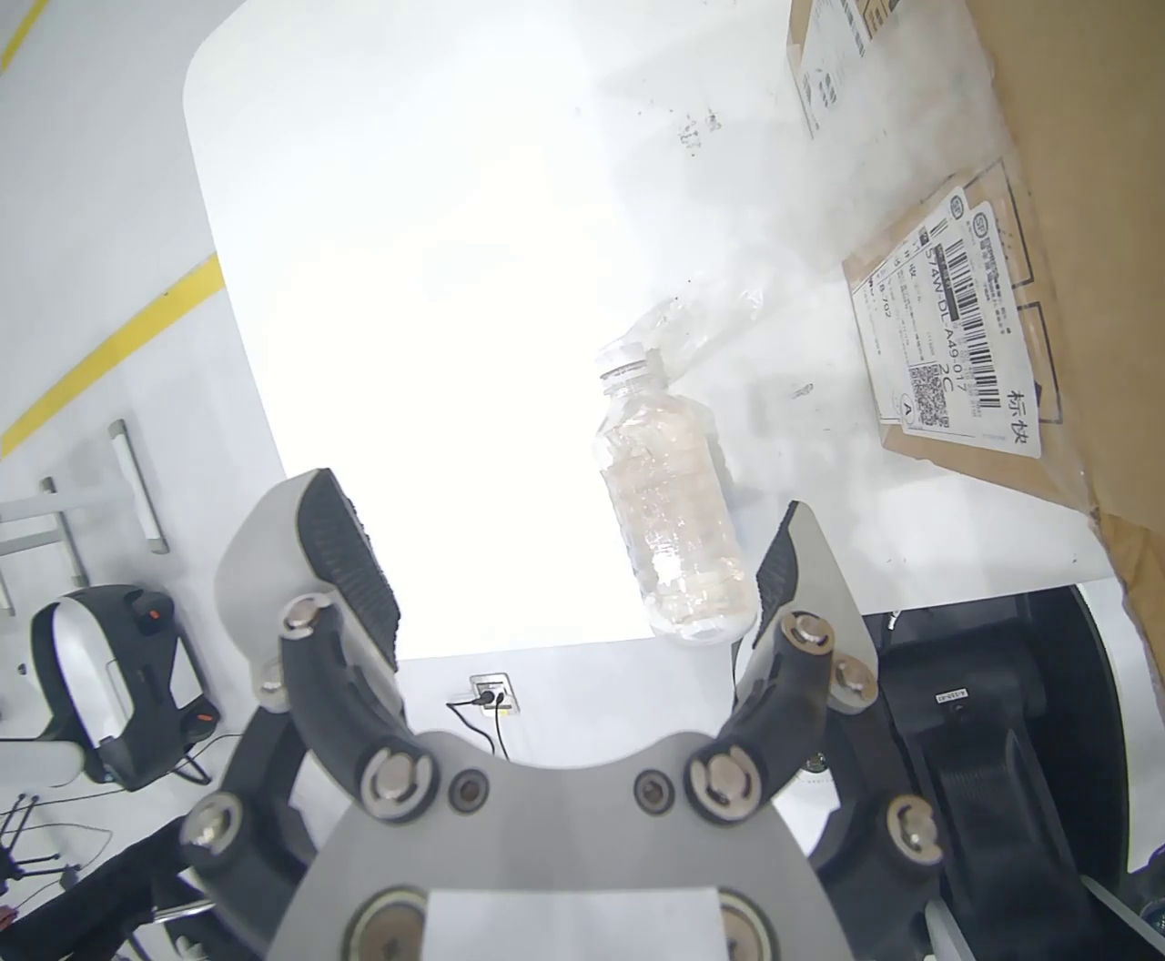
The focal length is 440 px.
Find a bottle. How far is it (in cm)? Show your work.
Position in the image: (697, 589)
Endpoints: (628, 343), (709, 643)
Span in the image = sqrt((709 - 628)^2 + (643 - 343)^2) = 311 px
True span ≈ 18.4 cm
Distance from the camera = focal length * true span / span in the image = 440 * 18.4 / 311 = 26.0 cm
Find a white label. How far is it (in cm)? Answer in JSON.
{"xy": [936, 315], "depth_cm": 15.5}
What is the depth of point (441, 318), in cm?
32.0
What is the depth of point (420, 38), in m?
0.29
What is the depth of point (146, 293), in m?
1.27
